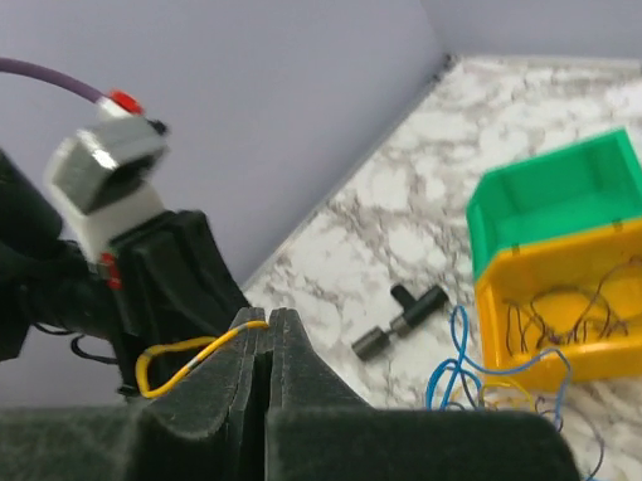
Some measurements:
camera distance: pixel column 57, row 317 less than pixel column 108, row 30?
a. Yes
b. No
=> a
how far apart pixel column 531, row 56 and pixel column 628, row 100
a. 17 in
b. 4 in
c. 8 in
d. 2 in
=> c
Estimate, in the real 3D scene, the distance from pixel column 100, row 314 to pixel column 108, row 30.
a. 41 in
b. 20 in
=> b
How far off is pixel column 472, row 179 from whoever took this picture?
a. 28 in
b. 13 in
c. 19 in
=> a
Roughly how far is pixel column 57, row 317 from pixel column 472, row 179 in the actual scene?
a. 22 in
b. 11 in
=> a
Quick one: depth of pixel column 628, row 100?
a. 39 in
b. 25 in
=> b
Checking: how far is pixel column 607, row 78 from my camera right now?
a. 27 in
b. 17 in
=> a
